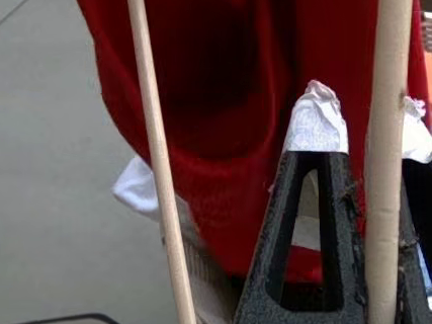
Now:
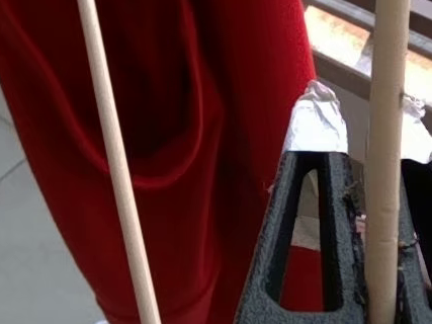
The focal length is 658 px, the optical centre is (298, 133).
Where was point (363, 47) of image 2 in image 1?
out of view
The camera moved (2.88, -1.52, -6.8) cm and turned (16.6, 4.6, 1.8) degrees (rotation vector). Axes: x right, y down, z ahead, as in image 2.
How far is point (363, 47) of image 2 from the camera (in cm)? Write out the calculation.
Same point in image 1: out of view, so can't triangulate
Depth by eye ~ 92.8 cm
